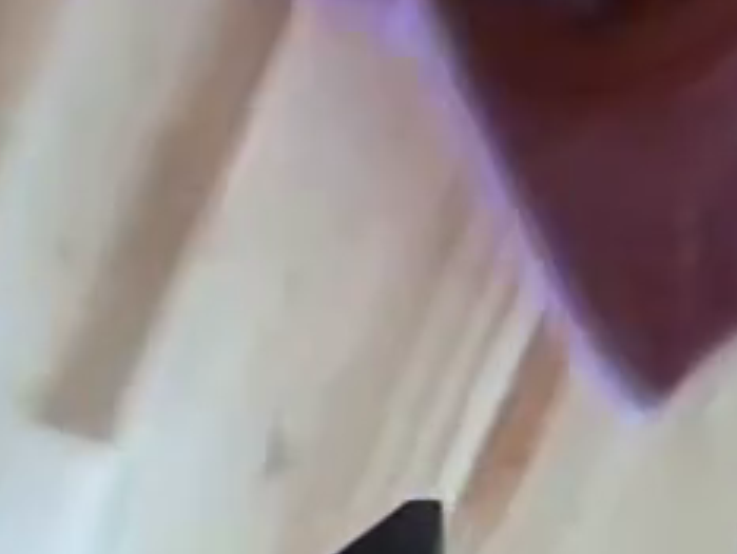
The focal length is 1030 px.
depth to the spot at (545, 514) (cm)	28
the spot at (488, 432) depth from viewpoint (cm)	27
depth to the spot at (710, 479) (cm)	29
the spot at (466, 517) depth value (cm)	27
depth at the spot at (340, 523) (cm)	26
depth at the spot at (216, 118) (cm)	24
